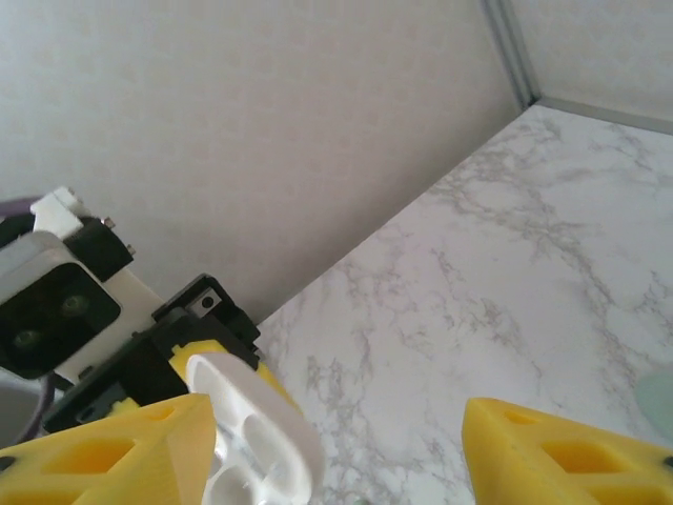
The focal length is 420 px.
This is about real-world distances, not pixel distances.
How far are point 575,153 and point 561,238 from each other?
0.568 ft

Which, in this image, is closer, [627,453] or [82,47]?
[627,453]

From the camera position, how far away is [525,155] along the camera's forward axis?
2.256ft

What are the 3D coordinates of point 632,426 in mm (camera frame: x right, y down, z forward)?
(264, 153, 367)

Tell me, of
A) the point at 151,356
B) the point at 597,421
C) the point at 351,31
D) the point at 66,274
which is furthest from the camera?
the point at 351,31

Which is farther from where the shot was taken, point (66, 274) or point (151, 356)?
point (151, 356)

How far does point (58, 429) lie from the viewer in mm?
170

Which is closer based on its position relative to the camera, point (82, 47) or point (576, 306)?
point (576, 306)

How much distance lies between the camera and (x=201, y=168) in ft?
2.255

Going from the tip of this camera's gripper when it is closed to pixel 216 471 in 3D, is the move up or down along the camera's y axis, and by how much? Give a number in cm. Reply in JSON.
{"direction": "down", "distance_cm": 3.0}

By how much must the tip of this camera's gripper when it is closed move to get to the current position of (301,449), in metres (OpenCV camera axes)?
(-0.010, 0.016, 0.017)

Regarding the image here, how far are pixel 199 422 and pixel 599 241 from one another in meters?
0.550

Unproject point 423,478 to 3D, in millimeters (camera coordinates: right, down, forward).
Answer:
(93, 238, 442)

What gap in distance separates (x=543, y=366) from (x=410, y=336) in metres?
0.178

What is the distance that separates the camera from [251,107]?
667mm

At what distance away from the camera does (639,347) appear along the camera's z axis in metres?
0.405

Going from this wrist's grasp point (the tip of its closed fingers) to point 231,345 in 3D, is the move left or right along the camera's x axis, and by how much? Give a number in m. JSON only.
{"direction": "left", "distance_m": 0.043}

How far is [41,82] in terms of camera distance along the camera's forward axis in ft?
1.838

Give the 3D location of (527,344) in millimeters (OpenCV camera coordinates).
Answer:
(218, 102, 472)

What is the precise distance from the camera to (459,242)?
64.2 centimetres

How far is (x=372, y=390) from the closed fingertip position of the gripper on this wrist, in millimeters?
484

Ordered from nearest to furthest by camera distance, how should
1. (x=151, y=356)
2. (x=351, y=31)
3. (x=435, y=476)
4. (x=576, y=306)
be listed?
1. (x=151, y=356)
2. (x=435, y=476)
3. (x=576, y=306)
4. (x=351, y=31)

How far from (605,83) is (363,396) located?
601mm

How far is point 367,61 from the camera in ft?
2.280

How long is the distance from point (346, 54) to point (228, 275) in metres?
0.448

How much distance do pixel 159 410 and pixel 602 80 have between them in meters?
0.776

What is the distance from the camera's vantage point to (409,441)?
18.79 inches
